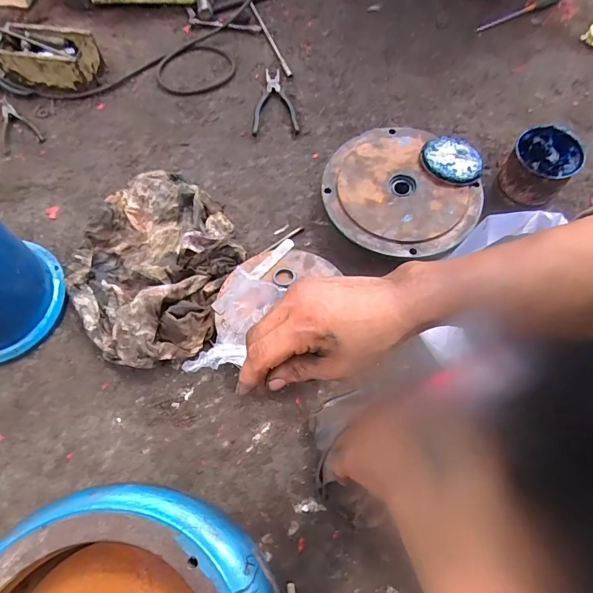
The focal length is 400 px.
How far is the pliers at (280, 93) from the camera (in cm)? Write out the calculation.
Opposite edges: (265, 69), (297, 134)
Physical span across the line of sight: about 16.6 cm
Span in pixels = sqrt((297 - 265)^2 + (134 - 69)^2) = 72 px
Depth = focal length * physical span / span in pixels = 400 * 16.6 / 72 = 92.2 cm
